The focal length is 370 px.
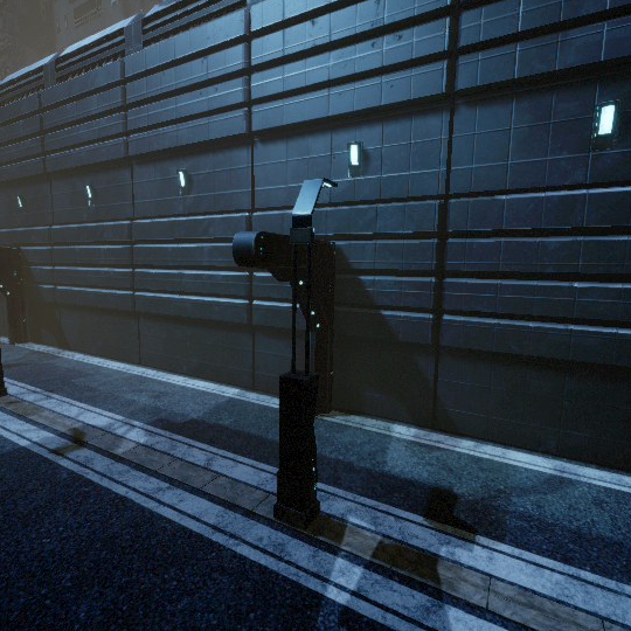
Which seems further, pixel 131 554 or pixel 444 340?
pixel 444 340

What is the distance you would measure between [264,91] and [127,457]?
415 inches

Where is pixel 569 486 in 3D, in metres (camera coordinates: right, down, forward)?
(5.06, 3.41, 7.43)

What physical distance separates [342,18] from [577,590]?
1271 cm

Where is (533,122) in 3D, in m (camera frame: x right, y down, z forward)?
(4.75, -4.22, 8.14)

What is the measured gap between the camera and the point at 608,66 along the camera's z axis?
734 centimetres

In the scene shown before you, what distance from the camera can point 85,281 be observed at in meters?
16.7

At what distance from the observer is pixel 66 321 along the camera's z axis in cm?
1821

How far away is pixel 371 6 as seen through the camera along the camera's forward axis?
369 inches

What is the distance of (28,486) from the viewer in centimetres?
713

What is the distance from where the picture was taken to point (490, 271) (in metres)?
8.68

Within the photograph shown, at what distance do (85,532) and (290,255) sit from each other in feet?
20.7

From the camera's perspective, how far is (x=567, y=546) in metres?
5.81

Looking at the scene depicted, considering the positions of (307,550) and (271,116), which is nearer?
(307,550)

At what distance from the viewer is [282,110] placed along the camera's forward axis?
35.8ft

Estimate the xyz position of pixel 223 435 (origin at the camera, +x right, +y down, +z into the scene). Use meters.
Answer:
(-2.31, 3.02, 9.43)

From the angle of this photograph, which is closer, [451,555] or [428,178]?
[451,555]

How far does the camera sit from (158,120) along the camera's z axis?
1344 cm

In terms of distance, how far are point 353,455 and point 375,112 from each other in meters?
8.61

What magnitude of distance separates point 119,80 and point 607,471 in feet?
63.8

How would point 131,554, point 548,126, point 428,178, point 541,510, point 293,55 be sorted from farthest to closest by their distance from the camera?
1. point 293,55
2. point 428,178
3. point 548,126
4. point 541,510
5. point 131,554

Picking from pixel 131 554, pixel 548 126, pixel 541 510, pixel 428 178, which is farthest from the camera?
pixel 428 178

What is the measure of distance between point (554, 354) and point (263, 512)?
6.88 meters
